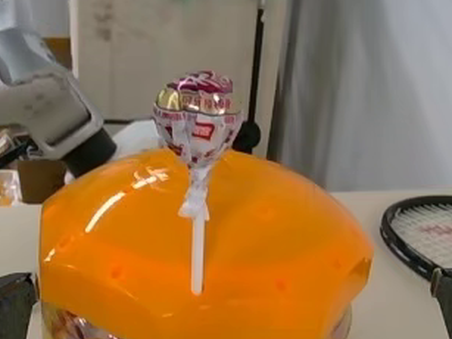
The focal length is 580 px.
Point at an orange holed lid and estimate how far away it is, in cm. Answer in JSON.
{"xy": [287, 255], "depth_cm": 21.6}
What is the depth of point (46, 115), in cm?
43.8
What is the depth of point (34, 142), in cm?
45.9
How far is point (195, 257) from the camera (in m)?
0.198
